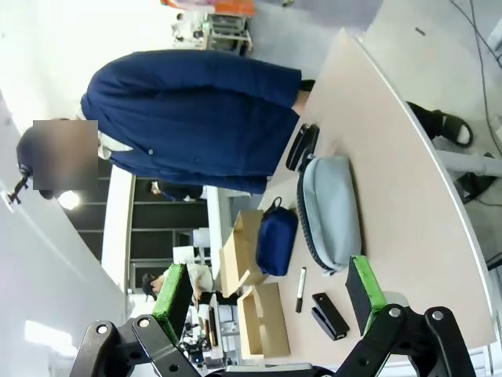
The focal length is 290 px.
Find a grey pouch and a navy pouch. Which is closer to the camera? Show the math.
Grey pouch: pixel (330, 211), depth ≈ 50.4 cm
Navy pouch: pixel (275, 239), depth ≈ 78.1 cm
Comparison: 50.4 < 78.1
Closer: grey pouch
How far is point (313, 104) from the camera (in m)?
0.650
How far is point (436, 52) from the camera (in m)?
1.062
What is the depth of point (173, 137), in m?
0.787
